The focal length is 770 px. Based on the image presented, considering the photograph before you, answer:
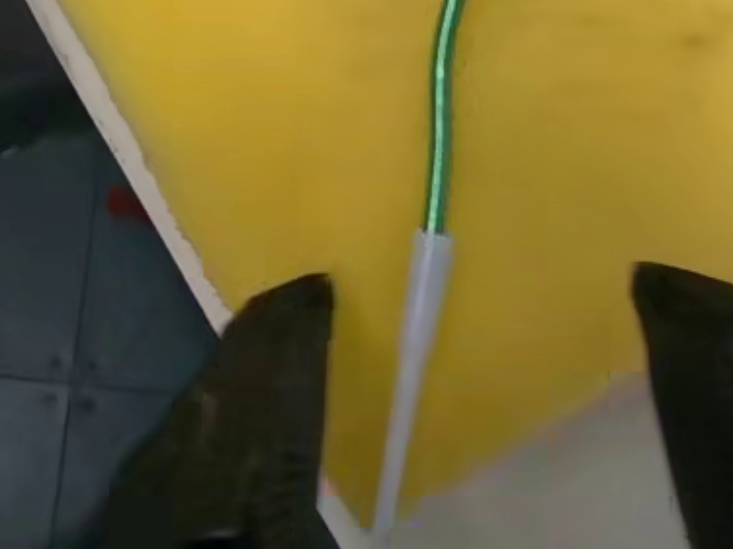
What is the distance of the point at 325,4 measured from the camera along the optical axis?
0.346ft

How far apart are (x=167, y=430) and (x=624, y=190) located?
70mm

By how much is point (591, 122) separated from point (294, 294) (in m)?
0.049

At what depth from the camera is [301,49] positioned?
4.18 inches

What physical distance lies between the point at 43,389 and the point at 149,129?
3.244 feet

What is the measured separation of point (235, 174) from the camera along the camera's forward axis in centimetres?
10.8

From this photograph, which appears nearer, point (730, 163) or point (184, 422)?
point (184, 422)

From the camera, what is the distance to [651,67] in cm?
10.6

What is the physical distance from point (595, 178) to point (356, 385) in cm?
4.4

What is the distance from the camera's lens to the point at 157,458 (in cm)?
6.8

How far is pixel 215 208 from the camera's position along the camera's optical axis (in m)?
0.108

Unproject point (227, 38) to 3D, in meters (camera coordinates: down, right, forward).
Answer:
(-0.033, -0.019, 0.107)

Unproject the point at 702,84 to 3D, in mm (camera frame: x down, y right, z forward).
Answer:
(-27, 49, 106)

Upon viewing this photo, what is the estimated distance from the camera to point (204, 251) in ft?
0.359

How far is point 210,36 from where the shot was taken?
107mm

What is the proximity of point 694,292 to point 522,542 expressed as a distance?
0.052 m

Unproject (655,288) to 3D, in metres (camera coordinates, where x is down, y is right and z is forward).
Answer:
(0.002, 0.033, 0.087)

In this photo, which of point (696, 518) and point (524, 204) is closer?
point (696, 518)

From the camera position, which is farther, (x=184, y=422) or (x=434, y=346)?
(x=434, y=346)

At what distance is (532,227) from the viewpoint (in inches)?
4.21
